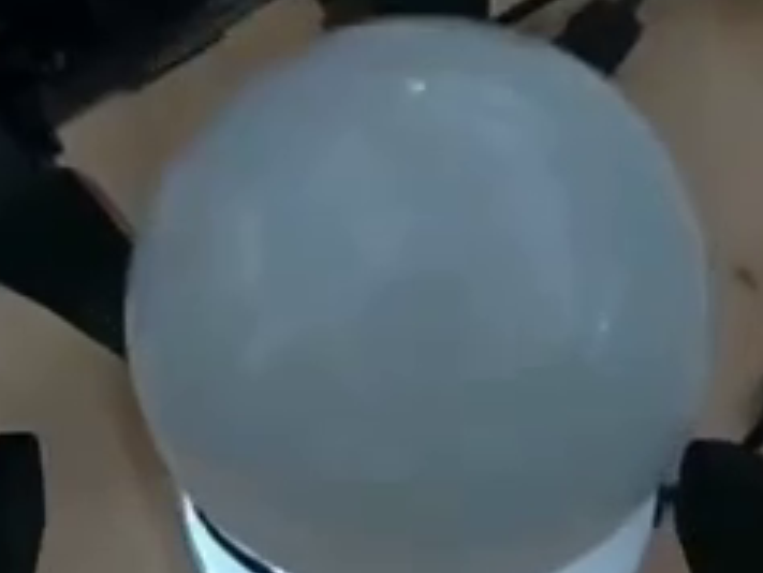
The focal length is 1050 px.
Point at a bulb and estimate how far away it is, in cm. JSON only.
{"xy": [420, 278], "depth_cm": 9.6}
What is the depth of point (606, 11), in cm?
24.2
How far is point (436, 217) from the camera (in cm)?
9.7
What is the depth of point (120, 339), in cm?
17.5
